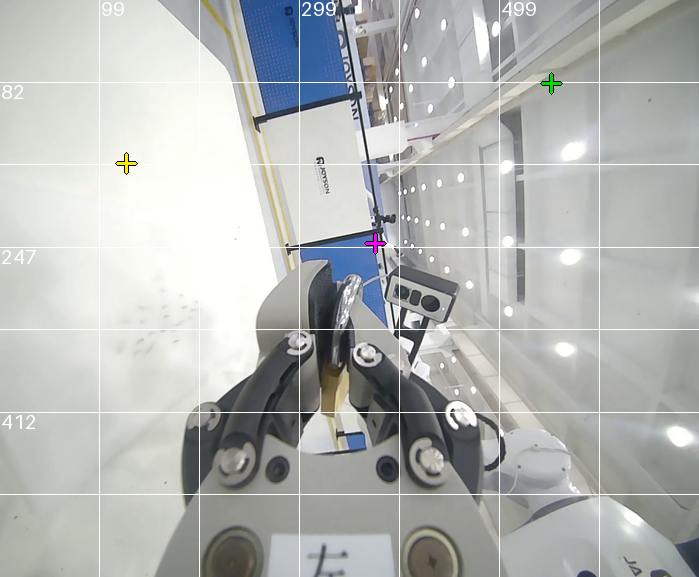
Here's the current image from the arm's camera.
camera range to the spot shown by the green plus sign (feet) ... 18
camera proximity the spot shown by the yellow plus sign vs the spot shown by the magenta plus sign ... spot shown by the yellow plus sign
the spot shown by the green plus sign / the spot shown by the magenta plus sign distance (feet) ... 21
